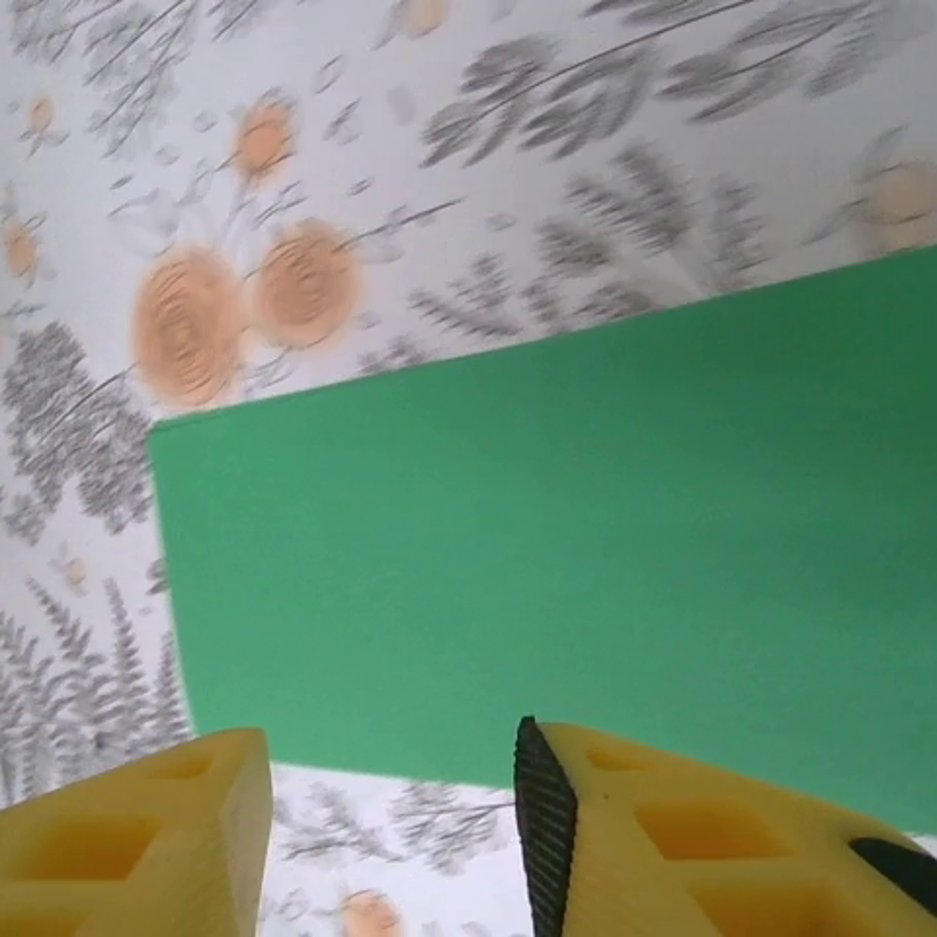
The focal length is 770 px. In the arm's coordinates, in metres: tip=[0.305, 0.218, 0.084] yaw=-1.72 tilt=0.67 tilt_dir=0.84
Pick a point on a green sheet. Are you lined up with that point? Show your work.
Green sheet: pixel (705, 528)
Where the gripper would land if it went straight down: (593, 614)
Error right in the image ≈ 0.021 m
Error up in the image ≈ 0.019 m
Image right, in the arm's axes = (cos(yaw), sin(yaw)) = (cos(-1.72), sin(-1.72)) = (-0.149, -0.989)
Image up, in the arm's axes = (-sin(yaw), cos(yaw)) = (0.989, -0.149)
Move = error right × image right + error up × image up = 0.021 × (-0.149, -0.989) + 0.019 × (0.989, -0.149) = (0.016, -0.024) m
Target = tip + move = (0.305, 0.218) + (0.016, -0.024) = (0.321, 0.194) m
Distance to move = √(0.016² + (-0.024)²) = 0.029 m
Lined up (within 0.02 m)? 0.029 ≥ 0.02, so no
